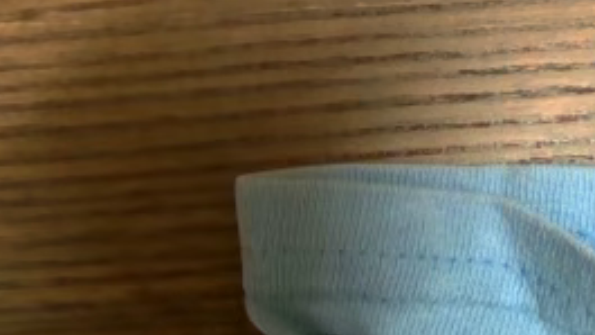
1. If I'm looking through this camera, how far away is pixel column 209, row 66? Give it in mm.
Close to 107 millimeters.
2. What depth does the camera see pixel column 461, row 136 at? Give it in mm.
It's 103 millimeters away.
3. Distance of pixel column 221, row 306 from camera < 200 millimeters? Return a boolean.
true
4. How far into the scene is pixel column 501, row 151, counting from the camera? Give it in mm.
Roughly 103 millimeters.
